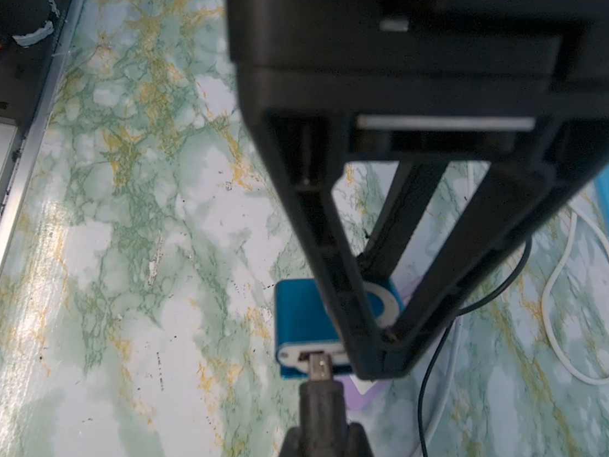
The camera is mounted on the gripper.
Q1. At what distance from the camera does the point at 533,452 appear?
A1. Around 38.4 centimetres.

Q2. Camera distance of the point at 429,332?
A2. 9.4 centimetres.

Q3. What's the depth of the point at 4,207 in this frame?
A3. The depth is 29.7 centimetres.

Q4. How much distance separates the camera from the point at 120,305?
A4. 29.5 centimetres from the camera.

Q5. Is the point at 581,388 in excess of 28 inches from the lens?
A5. No.

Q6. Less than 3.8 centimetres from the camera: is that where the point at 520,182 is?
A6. No.

